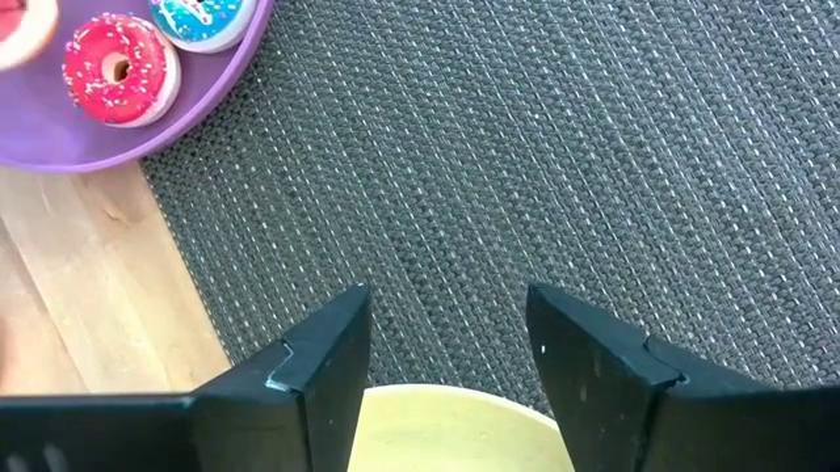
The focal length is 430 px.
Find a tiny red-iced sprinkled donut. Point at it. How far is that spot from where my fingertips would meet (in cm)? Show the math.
Where the fingertips would meet: pixel (461, 309), depth ~ 10.9 cm
Tiny red-iced sprinkled donut: pixel (121, 57), depth ~ 18.2 cm
Forward = object depth - fingertip depth = 18.2 - 10.9 = 7.3 cm
Right of the fingertips ~ -13.9 cm
Down from the fingertips ~ -9.6 cm
Distance = sqrt(forward**2 + right**2 + down**2) = sqrt(7.3**2 + (-13.9)**2 + (-9.6)**2) = 18.4 cm
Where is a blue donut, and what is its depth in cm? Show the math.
Location: (202, 25)
Edges: (159, 26), (246, 26)
Size in pixels = 246 - 159 = 87 px
Actual size ~ 3.8 cm
Distance from the camera = focal length * actual size / size in pixels = 430 * 3.8 / 87 = 18.8 cm
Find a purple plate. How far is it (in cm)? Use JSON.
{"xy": [54, 142], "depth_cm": 19.2}
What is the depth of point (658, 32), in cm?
17.7
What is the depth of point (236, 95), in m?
0.201
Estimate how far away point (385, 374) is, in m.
0.190
